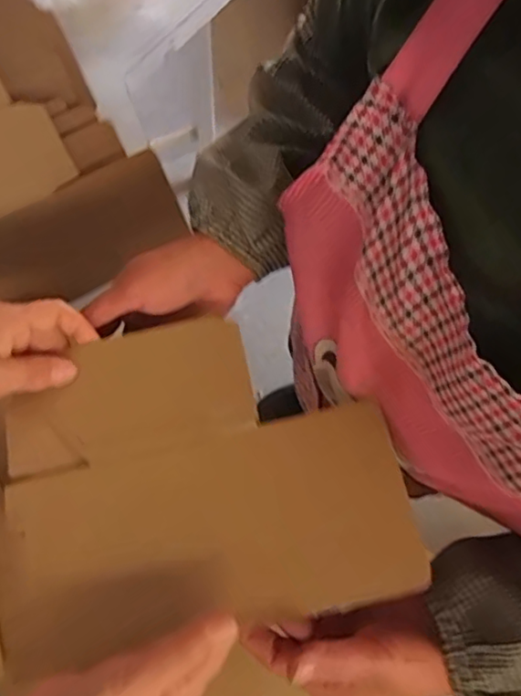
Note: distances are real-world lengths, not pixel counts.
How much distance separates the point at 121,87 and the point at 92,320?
42.7 cm

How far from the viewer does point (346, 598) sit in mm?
352

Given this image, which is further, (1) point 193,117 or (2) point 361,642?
(1) point 193,117

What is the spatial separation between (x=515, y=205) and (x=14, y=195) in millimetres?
519

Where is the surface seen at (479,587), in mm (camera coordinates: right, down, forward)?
(130, 142, 358)

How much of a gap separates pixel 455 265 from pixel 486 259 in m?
0.015

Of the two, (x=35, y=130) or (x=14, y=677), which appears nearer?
(x=14, y=677)

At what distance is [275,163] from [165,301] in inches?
4.84

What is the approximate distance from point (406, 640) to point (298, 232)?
0.249 metres

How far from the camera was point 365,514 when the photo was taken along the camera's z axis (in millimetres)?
371

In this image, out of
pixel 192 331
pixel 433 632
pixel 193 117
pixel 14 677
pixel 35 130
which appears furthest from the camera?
pixel 193 117

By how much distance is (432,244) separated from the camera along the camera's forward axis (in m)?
0.272

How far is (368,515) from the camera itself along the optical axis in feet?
1.215

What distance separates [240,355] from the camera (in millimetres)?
414

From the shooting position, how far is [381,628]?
0.361 metres

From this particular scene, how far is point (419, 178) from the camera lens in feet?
0.865

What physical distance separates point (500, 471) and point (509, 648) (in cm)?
11.0

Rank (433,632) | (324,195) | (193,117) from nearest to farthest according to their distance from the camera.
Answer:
(324,195)
(433,632)
(193,117)

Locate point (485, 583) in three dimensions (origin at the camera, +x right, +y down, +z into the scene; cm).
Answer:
(13.3, 13.8, 35.7)

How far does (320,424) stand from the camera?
1.277 feet

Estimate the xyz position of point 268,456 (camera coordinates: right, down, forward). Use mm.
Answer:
(5, 70, 391)

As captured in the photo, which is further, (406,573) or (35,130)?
(35,130)

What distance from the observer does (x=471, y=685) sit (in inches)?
13.79
